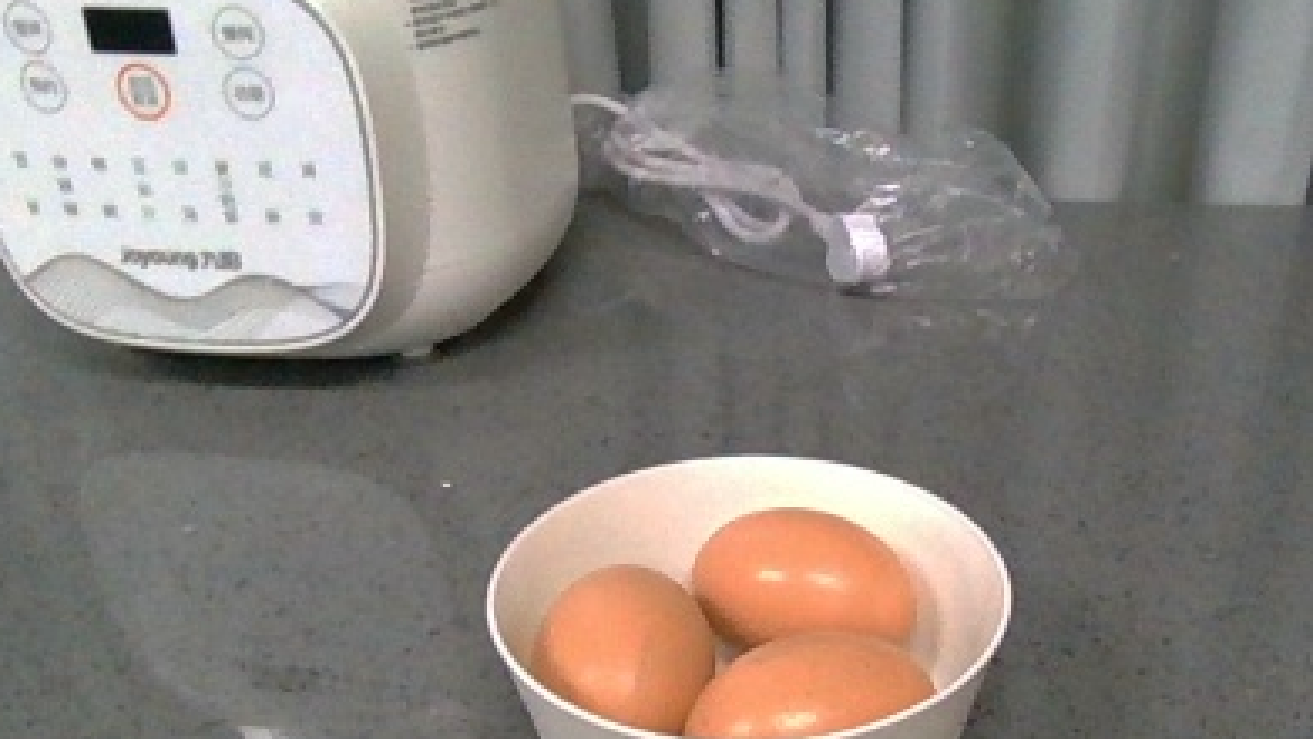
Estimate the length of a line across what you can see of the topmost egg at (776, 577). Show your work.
Physical size ≈ 5.5 cm
Edge pixels: (693, 579), (911, 574)
Size in pixels = √((911 − 693)² + (579 − 574)²) = 218 px
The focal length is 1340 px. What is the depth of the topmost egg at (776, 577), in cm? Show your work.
Distance from the camera = focal length × physical size ÷ size in pixels = 1340 × 5.5 ÷ 218 = 33.8 cm
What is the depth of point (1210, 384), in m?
0.516
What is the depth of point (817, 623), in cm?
32.3
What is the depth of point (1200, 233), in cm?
68.1
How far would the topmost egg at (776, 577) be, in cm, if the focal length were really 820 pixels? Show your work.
Distance from the camera = focal length × physical size ÷ size in pixels = 820 × 5.5 ÷ 218 = 20.7 cm
